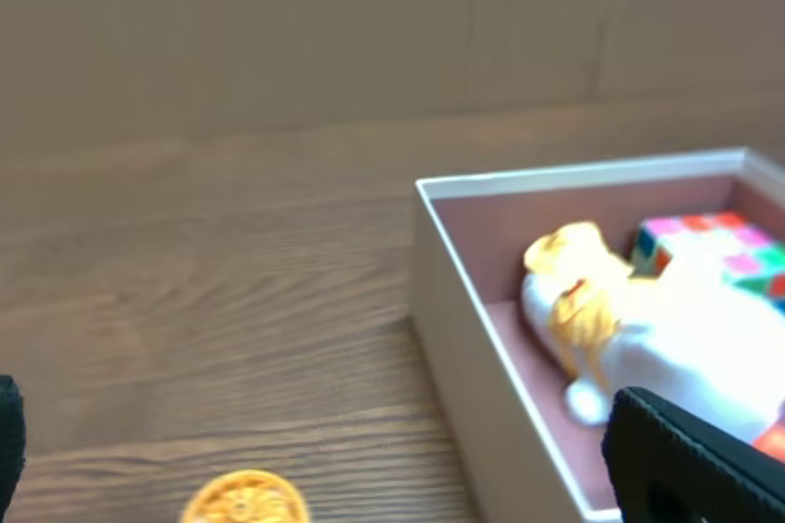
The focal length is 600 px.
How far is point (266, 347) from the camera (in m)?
0.346
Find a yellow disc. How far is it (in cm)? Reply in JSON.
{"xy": [249, 498], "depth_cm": 23.9}
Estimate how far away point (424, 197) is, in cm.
30.6
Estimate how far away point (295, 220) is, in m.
0.464
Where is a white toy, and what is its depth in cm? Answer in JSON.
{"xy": [675, 334], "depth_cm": 24.5}
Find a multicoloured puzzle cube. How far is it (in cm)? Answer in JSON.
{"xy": [765, 267], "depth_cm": 29.2}
